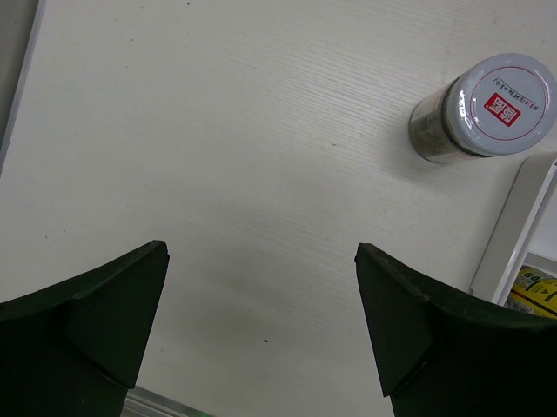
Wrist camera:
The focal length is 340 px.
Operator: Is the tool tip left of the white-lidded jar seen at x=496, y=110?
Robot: yes
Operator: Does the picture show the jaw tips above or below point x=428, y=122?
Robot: below
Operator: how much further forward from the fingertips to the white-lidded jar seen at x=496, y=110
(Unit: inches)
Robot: 3.9
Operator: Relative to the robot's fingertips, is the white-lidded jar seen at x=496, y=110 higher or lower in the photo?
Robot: higher
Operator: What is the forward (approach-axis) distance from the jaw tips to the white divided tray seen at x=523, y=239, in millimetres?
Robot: 69
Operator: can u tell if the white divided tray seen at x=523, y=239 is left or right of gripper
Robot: right
